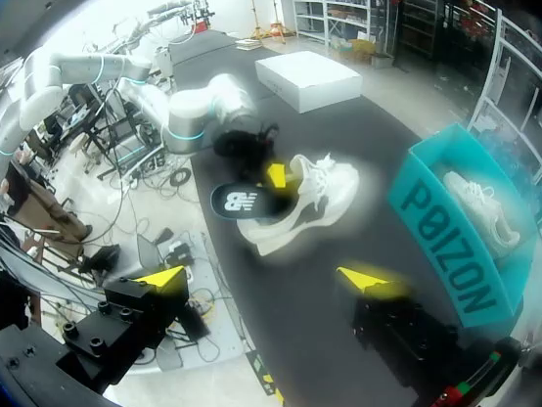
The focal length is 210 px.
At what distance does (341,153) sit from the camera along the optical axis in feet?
1.76

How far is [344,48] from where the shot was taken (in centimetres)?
232.4

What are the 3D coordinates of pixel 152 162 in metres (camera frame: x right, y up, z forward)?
(-1.157, 0.389, 1.751)

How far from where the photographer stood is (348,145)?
1.801 feet

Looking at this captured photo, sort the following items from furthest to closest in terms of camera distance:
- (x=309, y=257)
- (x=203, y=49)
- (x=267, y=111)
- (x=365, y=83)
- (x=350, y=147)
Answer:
(x=365, y=83) > (x=203, y=49) > (x=267, y=111) > (x=350, y=147) > (x=309, y=257)

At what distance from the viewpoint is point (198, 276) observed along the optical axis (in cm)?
103.6

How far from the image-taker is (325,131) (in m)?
0.59

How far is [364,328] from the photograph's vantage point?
70mm

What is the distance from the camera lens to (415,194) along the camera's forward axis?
339mm

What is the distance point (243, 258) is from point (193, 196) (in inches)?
47.65

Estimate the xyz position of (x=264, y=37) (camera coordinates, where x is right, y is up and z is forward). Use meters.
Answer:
(-0.110, 3.908, 3.729)

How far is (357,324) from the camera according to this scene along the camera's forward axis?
0.249 ft

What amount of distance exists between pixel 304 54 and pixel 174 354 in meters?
1.56

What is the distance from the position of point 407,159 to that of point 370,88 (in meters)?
2.42

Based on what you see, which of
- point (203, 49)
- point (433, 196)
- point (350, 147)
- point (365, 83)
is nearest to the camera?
point (433, 196)

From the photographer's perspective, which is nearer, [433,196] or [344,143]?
[433,196]

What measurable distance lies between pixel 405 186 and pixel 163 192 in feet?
5.47

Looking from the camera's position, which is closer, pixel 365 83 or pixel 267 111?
pixel 267 111

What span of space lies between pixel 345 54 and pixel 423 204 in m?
3.22

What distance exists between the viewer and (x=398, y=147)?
52.8 centimetres

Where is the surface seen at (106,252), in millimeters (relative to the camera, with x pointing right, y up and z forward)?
(-870, -274, 818)

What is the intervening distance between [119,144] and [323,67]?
74.04 inches

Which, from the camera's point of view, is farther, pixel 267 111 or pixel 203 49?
pixel 203 49
